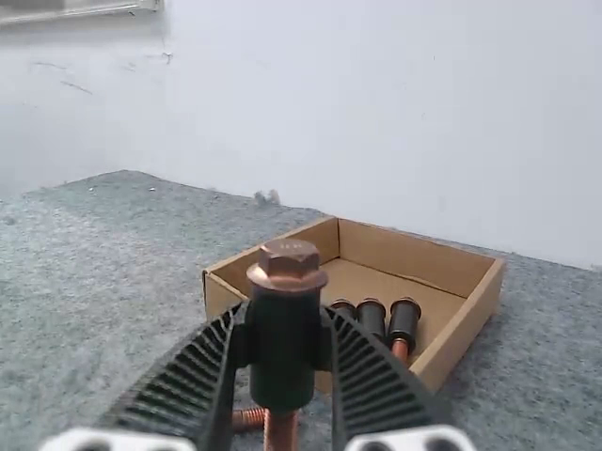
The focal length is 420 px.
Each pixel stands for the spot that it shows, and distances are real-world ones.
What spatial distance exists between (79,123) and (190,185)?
0.821 feet

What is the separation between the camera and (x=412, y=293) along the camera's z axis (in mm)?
325

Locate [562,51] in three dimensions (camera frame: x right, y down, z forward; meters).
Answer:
(0.201, -0.140, 0.339)

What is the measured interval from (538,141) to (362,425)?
361 millimetres

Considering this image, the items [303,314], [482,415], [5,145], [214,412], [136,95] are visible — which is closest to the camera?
[214,412]

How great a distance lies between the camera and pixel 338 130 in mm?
462

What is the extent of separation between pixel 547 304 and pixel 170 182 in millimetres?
492

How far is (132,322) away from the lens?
0.941 ft

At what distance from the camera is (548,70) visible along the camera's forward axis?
34.8 cm

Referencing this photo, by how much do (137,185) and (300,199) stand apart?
24.5 cm

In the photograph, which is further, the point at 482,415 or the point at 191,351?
the point at 482,415

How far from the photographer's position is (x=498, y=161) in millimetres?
389

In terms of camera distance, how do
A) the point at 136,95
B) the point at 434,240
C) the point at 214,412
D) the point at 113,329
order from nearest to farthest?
the point at 214,412, the point at 113,329, the point at 434,240, the point at 136,95

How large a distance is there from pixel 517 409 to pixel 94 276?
31.5 centimetres

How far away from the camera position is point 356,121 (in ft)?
1.470

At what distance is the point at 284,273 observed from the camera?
112 millimetres

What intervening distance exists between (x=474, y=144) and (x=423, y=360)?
10.28 inches

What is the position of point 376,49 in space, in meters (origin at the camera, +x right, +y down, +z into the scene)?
(0.064, -0.172, 0.414)

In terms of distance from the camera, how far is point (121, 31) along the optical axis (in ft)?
1.912

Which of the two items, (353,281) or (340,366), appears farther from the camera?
(353,281)

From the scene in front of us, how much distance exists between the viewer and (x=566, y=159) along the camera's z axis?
362 mm

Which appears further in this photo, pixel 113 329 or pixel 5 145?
pixel 5 145

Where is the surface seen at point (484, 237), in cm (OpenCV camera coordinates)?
(17.0, 1.1, 41.6)
